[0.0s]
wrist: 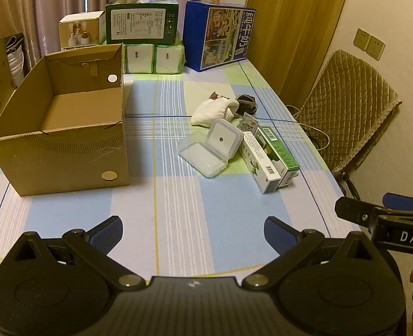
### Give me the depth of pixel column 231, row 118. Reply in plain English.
That's 474 mm.

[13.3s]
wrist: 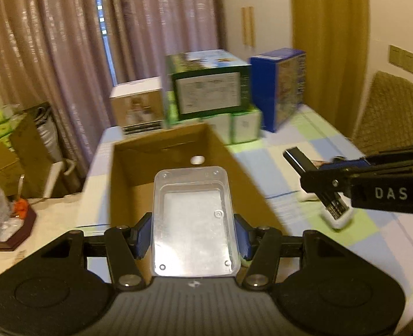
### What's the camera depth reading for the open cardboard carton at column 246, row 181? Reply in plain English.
It's 331 mm away.

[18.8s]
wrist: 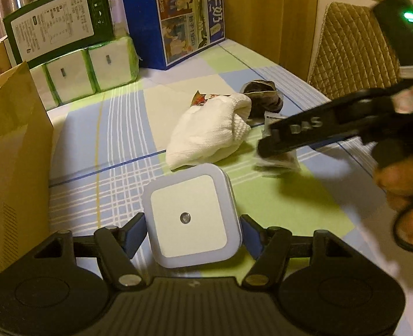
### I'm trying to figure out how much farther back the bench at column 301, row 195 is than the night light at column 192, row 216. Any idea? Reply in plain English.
68 mm behind.

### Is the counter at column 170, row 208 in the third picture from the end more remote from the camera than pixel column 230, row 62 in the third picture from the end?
nope

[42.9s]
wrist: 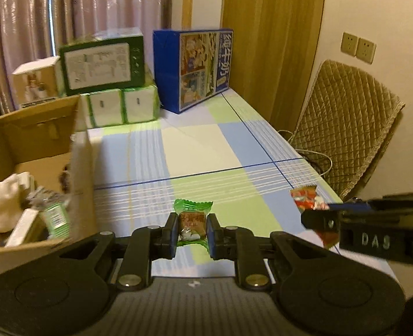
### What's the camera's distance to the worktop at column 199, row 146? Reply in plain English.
Approximately 475 mm.

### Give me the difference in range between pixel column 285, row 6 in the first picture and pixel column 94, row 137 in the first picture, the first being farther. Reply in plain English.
by 437 mm

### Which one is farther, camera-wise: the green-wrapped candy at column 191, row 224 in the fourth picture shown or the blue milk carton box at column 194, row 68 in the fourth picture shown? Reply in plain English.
The blue milk carton box is the more distant one.

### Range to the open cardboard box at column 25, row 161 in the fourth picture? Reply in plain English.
The open cardboard box at column 25, row 161 in the fourth picture sits about 371 mm away.

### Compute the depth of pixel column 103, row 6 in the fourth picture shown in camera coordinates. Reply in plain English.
About 981 mm from the camera.

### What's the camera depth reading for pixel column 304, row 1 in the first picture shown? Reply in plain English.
About 661 mm.

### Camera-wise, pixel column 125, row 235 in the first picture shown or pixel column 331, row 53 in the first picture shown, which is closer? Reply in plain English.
Pixel column 125, row 235 in the first picture shown, I think.

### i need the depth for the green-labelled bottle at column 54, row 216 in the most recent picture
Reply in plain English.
I'd say 228 mm.

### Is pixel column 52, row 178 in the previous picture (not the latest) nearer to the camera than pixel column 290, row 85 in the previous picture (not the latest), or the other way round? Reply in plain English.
Closer: pixel column 52, row 178 in the previous picture (not the latest)

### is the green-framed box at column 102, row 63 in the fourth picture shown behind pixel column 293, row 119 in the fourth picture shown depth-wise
nope

